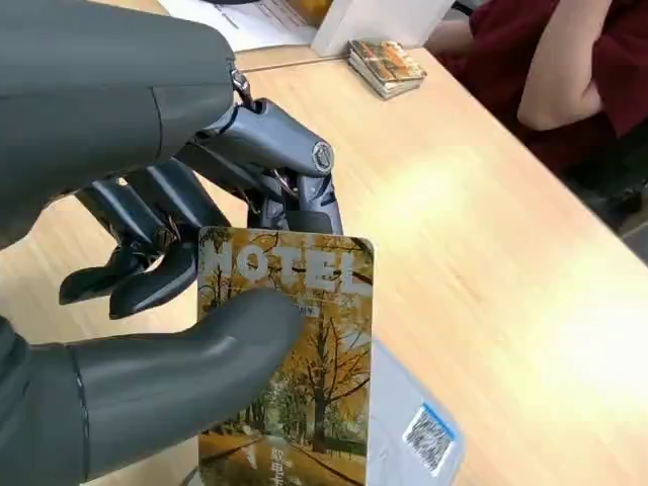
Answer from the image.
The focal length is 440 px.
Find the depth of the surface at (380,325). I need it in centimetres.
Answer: 24.4 centimetres.
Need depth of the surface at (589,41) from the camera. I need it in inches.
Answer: I'd say 21.0 inches.
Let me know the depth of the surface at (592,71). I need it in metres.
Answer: Maybe 0.550 metres.
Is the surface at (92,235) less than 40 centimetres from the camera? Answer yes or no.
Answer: Yes
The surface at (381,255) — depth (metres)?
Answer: Approximately 0.279 metres.
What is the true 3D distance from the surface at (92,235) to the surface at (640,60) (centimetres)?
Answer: Around 60.8 centimetres, point to point.
